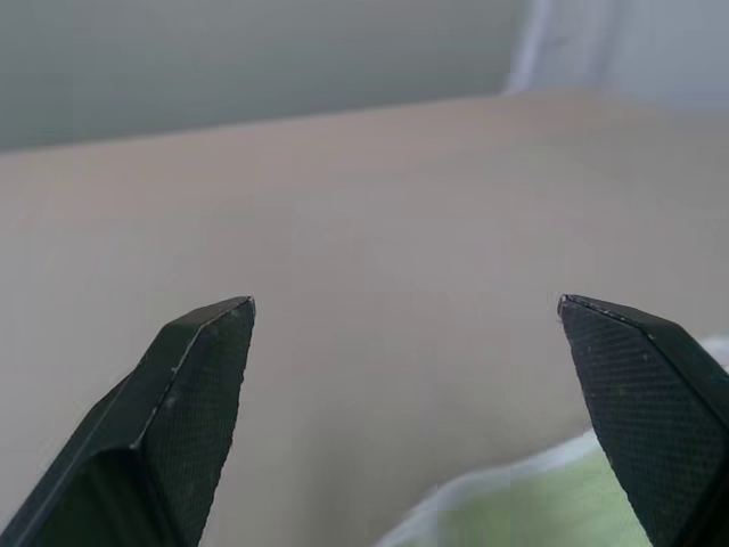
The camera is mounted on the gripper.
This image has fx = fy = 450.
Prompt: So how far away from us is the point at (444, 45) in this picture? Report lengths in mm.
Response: 839

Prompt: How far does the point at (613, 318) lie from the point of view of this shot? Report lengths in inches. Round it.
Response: 3

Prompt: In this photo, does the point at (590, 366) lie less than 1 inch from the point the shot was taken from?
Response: No

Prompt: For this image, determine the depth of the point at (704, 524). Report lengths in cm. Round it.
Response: 6

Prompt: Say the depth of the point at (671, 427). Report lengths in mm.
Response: 66

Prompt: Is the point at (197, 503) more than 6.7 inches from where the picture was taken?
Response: No

